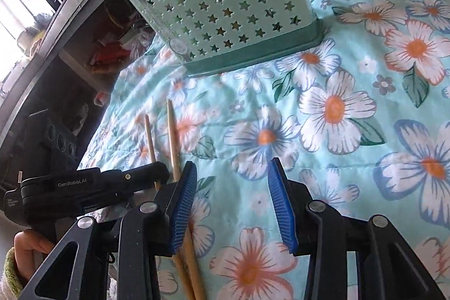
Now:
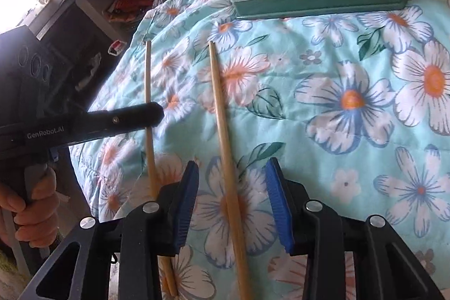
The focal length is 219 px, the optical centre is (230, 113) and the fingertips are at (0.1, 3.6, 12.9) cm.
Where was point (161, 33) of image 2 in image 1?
[133, 93]
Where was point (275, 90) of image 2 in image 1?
[210, 137]
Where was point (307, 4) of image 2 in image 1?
[237, 59]
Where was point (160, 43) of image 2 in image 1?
[132, 102]
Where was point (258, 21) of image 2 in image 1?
[201, 78]
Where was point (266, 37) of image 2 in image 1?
[205, 93]
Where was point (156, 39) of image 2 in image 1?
[130, 98]
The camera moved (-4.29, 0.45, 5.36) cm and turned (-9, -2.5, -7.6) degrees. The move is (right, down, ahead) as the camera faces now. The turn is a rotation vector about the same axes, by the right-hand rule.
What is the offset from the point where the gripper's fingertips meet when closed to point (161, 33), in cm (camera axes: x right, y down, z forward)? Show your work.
Same point in image 1: (133, 93)
Lens distortion: too large to triangulate
Depth ≈ 28.0 cm
Right of the camera ≈ -9.5 cm
Down from the camera ≈ -11.0 cm
From the fingertips = (right, down, depth) - fingertips = (-9.5, -11.0, 28.0) - (0.1, 3.6, 12.9) = (-9.6, -14.6, 15.1) cm
Between the fingers? no
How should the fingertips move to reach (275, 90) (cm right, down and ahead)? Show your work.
Same point in image 1: (210, 137)
Lens distortion: small
Corrected for the turn = (210, 137) rotated by (9, 2.5, 7.6) degrees = (219, 100)
Disparity in x = 219 - 275 = -56 px
Pixels from centre = 219 - 230 = -11 px
Depth = (focal length · move right - pixels from centre · move ahead) / disparity = (219 · (-4.29) - (-11) · 5.36) / (-56) = (-939.51 - (-58.96)) / (-56) = -880.55 / (-56) = 15.7 cm
Right of the camera = (x - centre x) · depth / focal length = (275 - 230) · 15.7 / 219 = 3.2 cm
Down from the camera = (y - centre y) · depth / focal length = (90 - 113) · 15.7 / 219 = -1.6 cm
From the fingertips = (right, down, depth) - fingertips = (3.2, -1.6, 15.7) - (0.1, 3.6, 12.9) = (3.1, -5.2, 2.8) cm
Between the fingers? no
